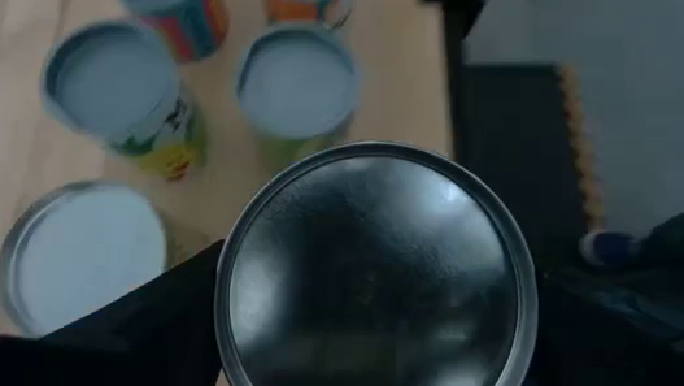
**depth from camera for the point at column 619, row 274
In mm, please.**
Estimated at 1069 mm.

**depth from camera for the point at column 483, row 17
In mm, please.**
Estimated at 1361 mm.

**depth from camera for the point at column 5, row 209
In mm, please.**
Estimated at 314 mm.

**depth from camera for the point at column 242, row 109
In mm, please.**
Estimated at 203 mm.

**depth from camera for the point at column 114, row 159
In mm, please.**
Estimated at 328 mm.

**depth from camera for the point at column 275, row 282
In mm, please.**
Estimated at 87 mm.

